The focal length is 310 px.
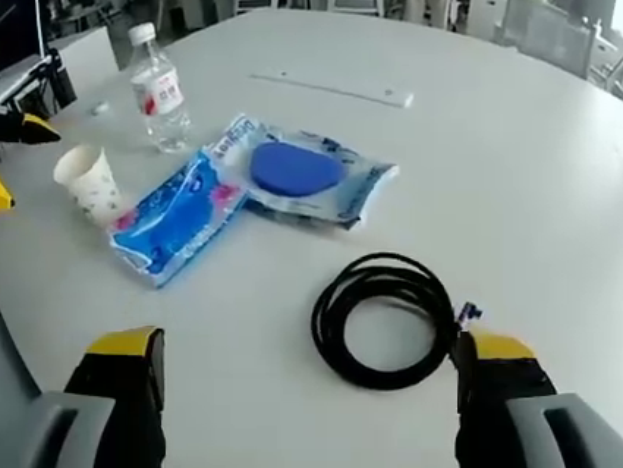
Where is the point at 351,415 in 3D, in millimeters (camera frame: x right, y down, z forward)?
(28, 128, 189)

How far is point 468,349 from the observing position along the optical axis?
0.091 m

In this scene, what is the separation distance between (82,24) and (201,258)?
18.016 feet

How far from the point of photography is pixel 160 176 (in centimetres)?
34.7

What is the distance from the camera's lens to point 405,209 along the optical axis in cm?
30.3

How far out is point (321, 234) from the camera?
0.289 m

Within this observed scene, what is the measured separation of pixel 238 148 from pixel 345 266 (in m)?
0.199

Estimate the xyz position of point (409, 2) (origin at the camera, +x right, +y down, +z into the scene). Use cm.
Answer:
(86.0, -192.7, 198.0)

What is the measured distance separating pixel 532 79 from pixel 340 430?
800 millimetres

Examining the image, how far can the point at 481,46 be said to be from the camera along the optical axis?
2.180 feet

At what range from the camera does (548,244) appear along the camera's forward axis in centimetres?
26.4

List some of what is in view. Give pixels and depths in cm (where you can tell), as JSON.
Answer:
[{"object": "long white strip", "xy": [336, 90], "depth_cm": 46.6}, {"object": "broad white table", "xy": [573, 147]}, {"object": "coiled black cable", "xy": [383, 320]}]

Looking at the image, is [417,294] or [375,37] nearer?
[417,294]

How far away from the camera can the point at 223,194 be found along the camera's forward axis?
296 mm

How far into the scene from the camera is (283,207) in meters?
0.292

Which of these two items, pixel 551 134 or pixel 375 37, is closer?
pixel 551 134

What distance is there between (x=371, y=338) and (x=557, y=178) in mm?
347

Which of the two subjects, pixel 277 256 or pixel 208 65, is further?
pixel 208 65
